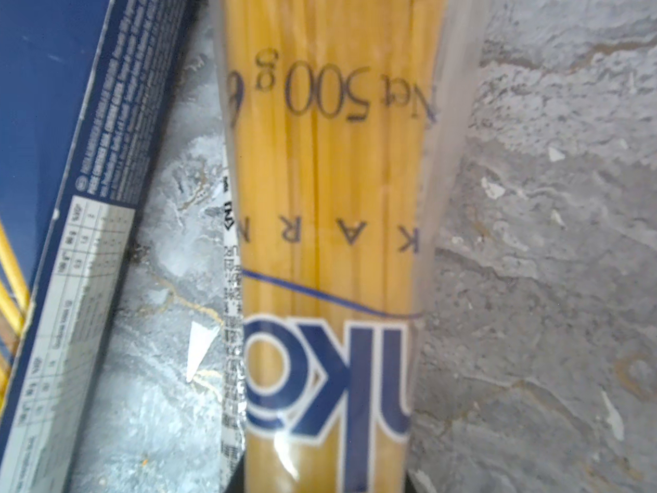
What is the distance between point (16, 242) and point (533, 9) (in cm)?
15.4

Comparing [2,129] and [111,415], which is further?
[111,415]

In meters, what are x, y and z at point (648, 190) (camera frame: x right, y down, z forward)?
(0.089, -0.014, 0.103)

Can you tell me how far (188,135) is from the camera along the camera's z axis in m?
0.117

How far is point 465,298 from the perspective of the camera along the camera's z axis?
107 mm

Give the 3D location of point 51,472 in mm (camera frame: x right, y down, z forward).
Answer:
(-85, 65, 101)

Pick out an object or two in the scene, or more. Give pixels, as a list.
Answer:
- clear bag [332,215]

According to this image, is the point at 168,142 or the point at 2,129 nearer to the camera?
the point at 2,129

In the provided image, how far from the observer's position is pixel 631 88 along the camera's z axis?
0.104 meters

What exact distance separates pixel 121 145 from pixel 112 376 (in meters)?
0.074

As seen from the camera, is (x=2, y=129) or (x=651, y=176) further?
(x=651, y=176)

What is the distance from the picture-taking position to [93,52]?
85 mm

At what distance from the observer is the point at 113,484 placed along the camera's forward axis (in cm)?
11.5

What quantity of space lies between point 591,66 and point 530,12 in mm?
23

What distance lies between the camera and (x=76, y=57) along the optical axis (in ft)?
0.275

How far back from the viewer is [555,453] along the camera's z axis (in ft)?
0.338

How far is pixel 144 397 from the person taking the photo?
11.5cm

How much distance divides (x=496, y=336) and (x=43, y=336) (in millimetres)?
127
